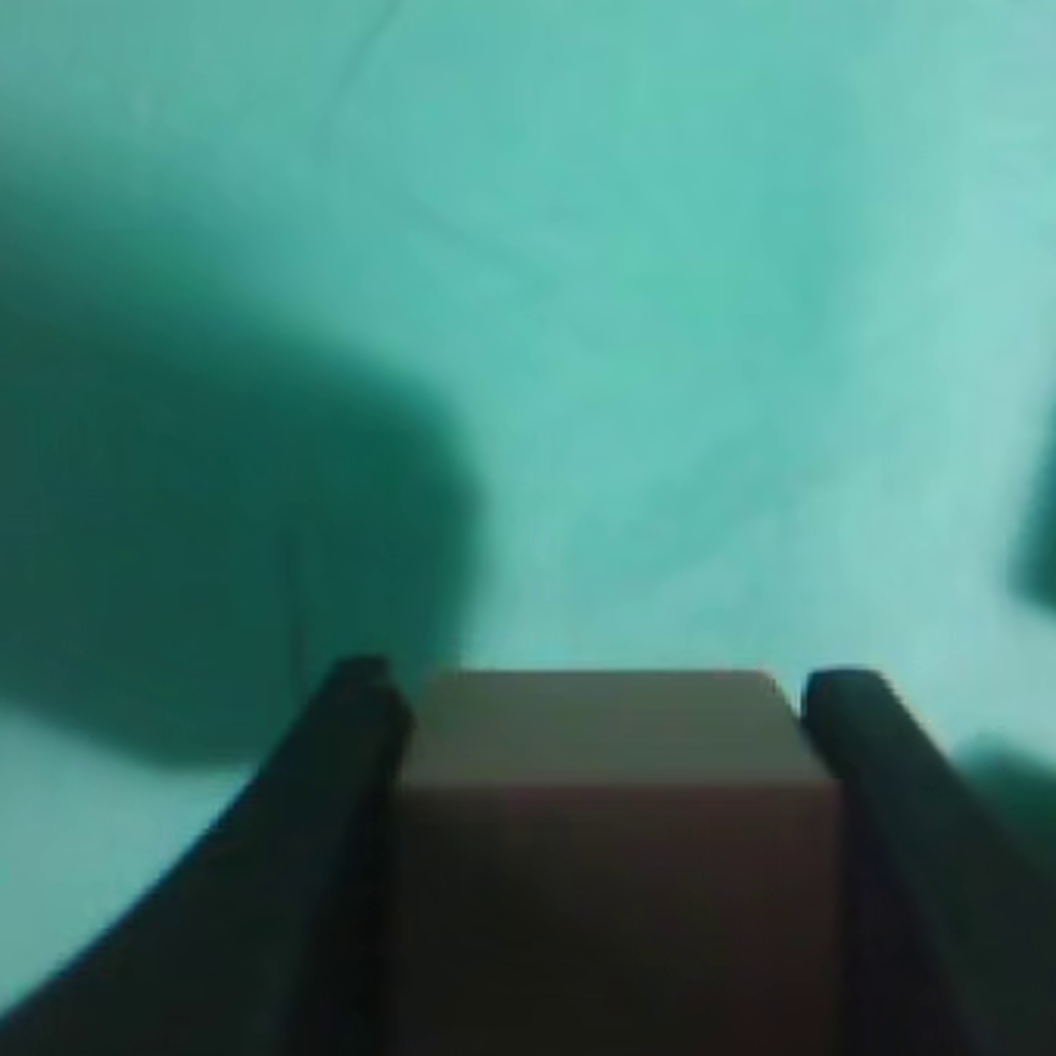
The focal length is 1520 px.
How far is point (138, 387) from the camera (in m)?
0.151
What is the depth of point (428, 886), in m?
0.098
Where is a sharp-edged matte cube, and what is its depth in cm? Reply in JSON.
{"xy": [618, 954], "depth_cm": 9.8}
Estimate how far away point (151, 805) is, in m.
0.158
